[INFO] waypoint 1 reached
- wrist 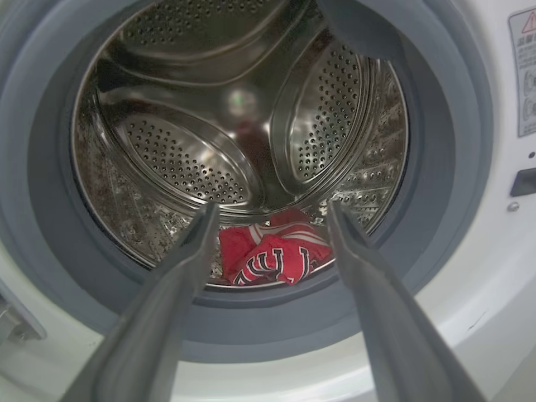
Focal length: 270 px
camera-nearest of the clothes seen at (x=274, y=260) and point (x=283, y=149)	clothes seen at (x=274, y=260)
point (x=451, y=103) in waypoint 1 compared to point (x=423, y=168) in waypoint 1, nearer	point (x=451, y=103) in waypoint 1
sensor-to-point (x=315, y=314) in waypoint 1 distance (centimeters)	28.5
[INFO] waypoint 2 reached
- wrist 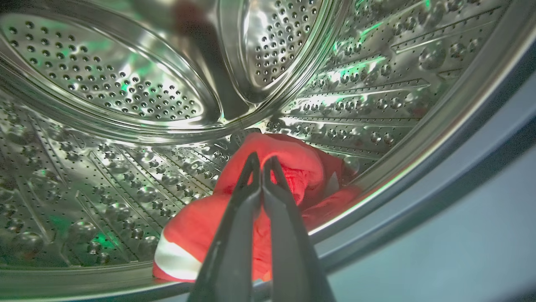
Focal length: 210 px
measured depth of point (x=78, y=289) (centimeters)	12.7
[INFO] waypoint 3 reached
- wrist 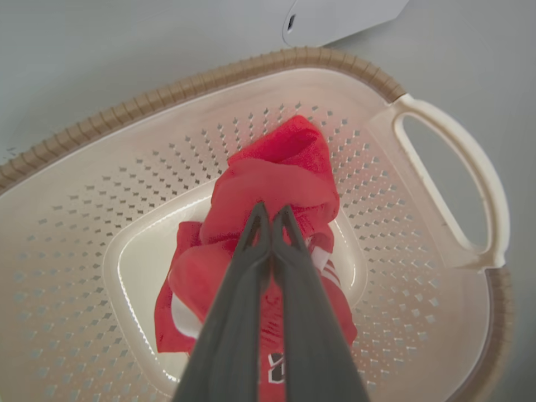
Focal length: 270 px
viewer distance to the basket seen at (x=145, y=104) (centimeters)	16.3
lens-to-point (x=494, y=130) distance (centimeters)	33.1
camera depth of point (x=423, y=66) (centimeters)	33.6
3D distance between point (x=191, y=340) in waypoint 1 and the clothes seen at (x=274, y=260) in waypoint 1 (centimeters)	12.7
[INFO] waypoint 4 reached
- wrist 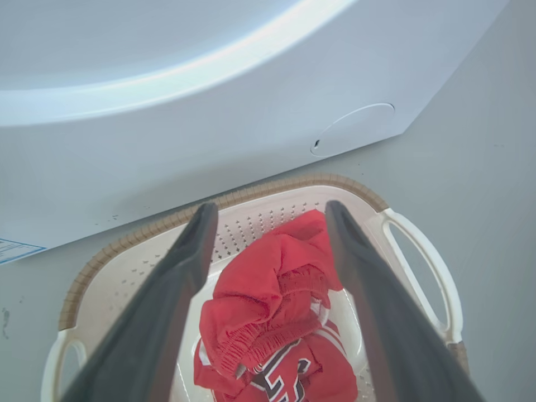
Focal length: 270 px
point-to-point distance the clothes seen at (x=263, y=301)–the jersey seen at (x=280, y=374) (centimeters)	6.2
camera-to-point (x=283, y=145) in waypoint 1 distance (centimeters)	58.9
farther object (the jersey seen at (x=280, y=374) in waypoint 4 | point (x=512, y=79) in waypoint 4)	point (x=512, y=79) in waypoint 4
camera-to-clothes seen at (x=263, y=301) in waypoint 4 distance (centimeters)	26.6
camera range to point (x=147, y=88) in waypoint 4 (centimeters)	19.5
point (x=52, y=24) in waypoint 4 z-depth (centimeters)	14.8
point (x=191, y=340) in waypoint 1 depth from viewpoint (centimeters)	26.2
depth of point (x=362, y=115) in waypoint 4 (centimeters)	30.8
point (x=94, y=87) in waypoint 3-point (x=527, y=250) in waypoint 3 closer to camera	point (x=94, y=87) in waypoint 3
